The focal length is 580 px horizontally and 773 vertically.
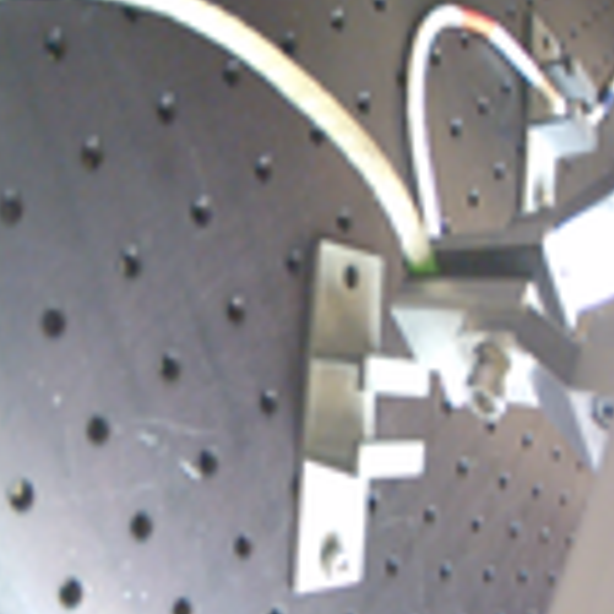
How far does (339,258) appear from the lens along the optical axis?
0.628 ft

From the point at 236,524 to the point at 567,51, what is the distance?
0.921 feet

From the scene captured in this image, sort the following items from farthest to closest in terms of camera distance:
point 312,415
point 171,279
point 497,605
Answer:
point 497,605, point 312,415, point 171,279

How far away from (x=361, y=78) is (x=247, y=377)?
0.303 feet

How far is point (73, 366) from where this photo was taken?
14.1cm

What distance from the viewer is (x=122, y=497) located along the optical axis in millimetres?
148

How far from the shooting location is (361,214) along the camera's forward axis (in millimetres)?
203

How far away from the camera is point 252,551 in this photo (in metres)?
0.174

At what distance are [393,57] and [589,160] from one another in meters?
0.181

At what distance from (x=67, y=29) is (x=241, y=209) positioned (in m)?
0.065

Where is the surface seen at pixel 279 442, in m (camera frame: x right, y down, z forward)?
(-0.009, 0.032, 0.180)

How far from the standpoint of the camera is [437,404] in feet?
0.750

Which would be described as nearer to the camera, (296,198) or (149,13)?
(149,13)

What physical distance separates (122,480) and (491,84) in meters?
0.209

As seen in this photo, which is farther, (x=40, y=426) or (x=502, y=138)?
(x=502, y=138)

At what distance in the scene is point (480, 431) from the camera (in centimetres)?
24.8

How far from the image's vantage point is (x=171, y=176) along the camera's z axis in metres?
0.158

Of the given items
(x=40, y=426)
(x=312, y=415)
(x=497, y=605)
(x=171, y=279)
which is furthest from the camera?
(x=497, y=605)

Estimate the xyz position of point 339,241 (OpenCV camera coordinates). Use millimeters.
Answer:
(11, -17, 196)

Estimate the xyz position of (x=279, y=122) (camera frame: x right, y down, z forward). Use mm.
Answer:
(-9, -44, 182)

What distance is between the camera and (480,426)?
248mm

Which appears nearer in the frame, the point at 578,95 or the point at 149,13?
the point at 149,13

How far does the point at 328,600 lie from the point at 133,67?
0.145 metres
